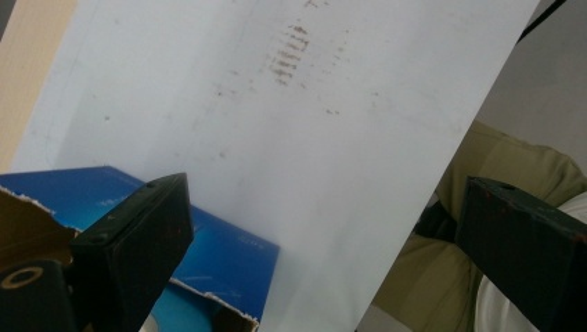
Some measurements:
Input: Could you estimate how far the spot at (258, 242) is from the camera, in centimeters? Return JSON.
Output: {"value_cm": 36.3}
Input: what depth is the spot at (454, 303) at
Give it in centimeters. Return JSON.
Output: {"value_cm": 48.8}
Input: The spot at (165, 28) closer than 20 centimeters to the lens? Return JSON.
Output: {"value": false}
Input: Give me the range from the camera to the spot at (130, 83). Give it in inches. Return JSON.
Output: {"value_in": 14.9}
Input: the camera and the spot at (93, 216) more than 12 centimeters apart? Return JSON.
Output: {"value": true}
